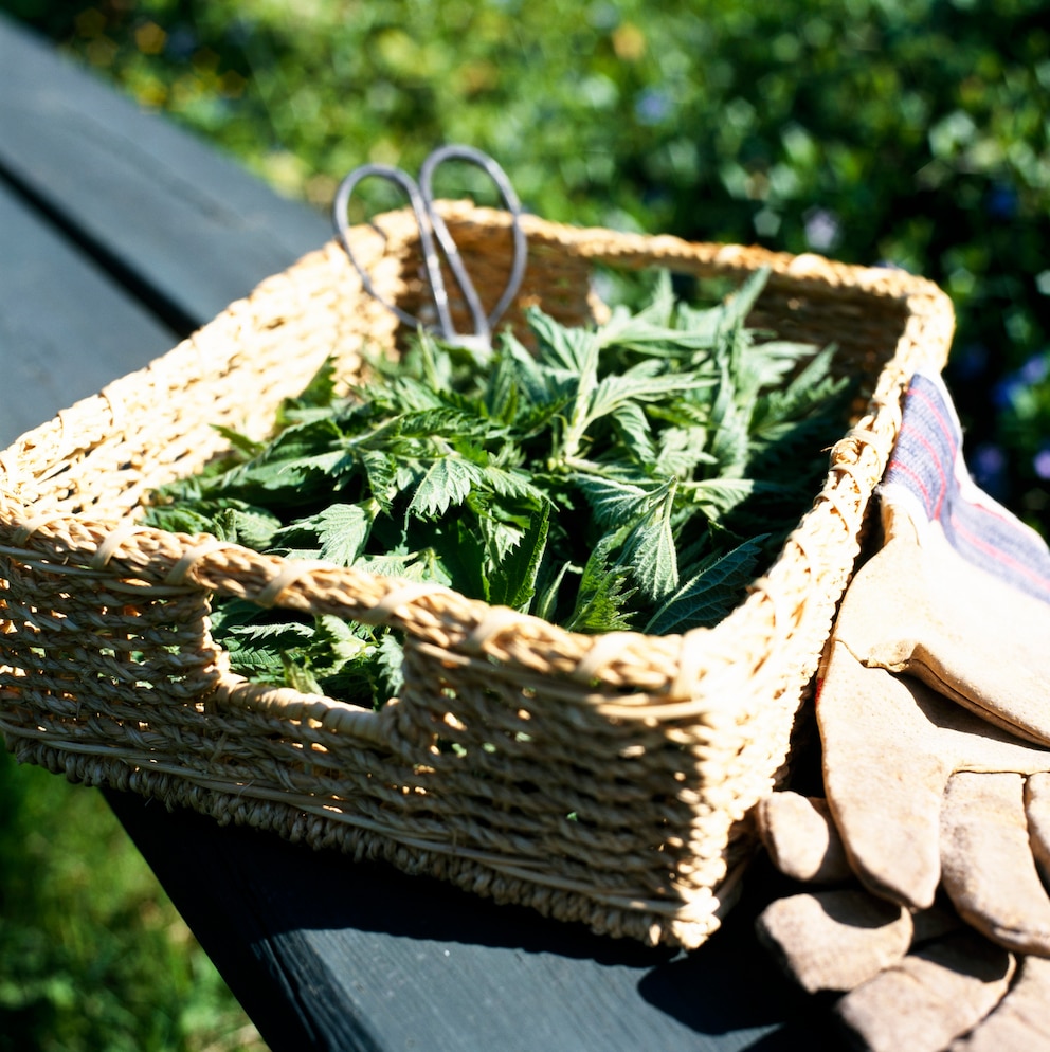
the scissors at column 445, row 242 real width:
88 mm
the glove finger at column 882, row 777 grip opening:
36 mm
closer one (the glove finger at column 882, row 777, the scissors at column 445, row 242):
the glove finger
